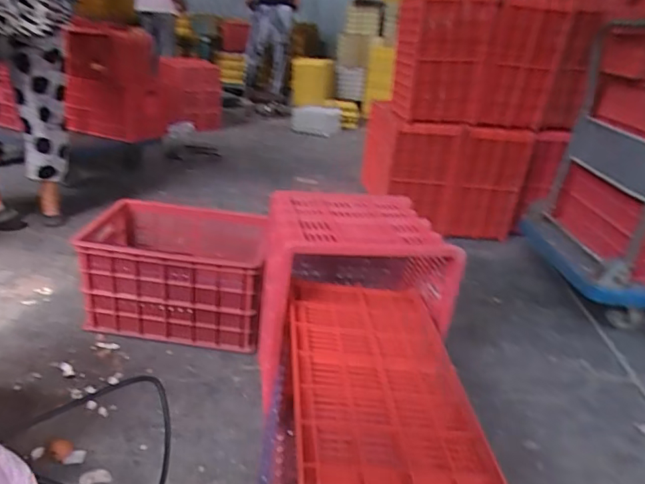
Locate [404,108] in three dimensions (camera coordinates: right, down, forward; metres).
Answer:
(0.323, -0.531, 1.956)

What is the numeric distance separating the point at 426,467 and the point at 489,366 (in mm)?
725

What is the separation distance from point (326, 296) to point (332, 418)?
0.30 metres

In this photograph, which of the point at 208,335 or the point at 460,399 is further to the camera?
the point at 208,335

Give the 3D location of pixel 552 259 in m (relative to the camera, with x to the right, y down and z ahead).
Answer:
(0.749, 0.056, 1.651)

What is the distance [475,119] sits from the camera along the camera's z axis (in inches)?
74.55

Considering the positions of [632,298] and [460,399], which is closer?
[460,399]

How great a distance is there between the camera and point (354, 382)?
0.74m

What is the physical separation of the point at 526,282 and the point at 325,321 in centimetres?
121.5

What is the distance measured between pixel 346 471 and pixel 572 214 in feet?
4.96

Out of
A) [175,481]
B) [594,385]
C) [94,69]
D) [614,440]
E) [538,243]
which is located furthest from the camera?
[94,69]

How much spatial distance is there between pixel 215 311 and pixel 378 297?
0.46 m

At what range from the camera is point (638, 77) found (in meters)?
1.46

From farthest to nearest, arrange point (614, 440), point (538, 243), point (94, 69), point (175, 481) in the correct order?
point (94, 69) > point (538, 243) > point (614, 440) > point (175, 481)

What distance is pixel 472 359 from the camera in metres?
1.30

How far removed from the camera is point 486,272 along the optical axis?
184.0 cm

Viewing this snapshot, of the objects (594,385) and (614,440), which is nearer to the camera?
(614,440)

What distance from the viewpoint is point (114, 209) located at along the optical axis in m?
1.43

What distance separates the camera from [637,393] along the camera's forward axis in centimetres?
125.6

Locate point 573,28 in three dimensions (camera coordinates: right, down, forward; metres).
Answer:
(0.852, -0.730, 1.728)

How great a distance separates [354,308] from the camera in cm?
88.5

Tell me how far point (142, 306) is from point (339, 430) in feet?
2.44

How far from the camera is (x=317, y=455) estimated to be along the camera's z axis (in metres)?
0.60
